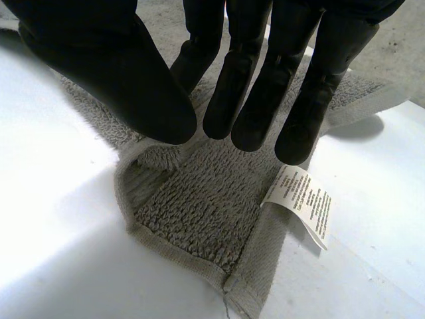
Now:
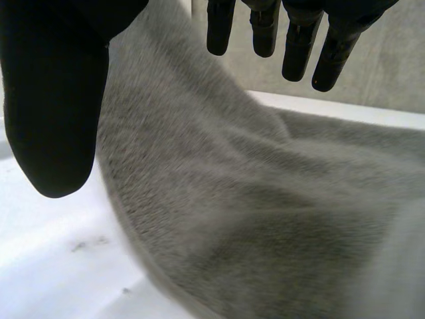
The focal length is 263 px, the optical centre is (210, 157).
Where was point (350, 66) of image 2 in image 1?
out of view
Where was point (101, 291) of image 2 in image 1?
out of view
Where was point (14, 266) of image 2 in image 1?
out of view
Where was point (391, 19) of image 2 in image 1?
out of view
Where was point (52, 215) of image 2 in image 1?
out of view
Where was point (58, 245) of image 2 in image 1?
out of view
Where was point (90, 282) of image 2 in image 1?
out of view
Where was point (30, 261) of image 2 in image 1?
out of view
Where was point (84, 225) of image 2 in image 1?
out of view
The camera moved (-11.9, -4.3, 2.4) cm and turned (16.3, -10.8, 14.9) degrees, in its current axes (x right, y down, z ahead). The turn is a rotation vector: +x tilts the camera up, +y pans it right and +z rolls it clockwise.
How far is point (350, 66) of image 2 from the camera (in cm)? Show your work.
In image 1: out of view, so can't triangulate
Depth by eye ≈ 63.4 cm
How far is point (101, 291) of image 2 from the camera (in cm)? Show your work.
In image 1: out of view, so can't triangulate
Depth by eye ≈ 21.8 cm
